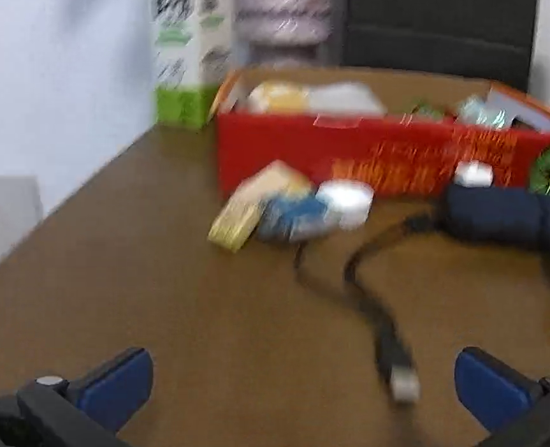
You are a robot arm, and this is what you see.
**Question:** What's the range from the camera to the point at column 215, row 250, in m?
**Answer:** 0.307

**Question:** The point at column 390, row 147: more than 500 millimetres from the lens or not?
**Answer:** No.

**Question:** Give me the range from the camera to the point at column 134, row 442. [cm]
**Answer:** 17.2

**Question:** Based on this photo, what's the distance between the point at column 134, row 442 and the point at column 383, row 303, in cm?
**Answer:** 15.2

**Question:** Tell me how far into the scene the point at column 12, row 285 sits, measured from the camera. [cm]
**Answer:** 26.7

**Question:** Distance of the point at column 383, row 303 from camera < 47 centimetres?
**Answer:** Yes.

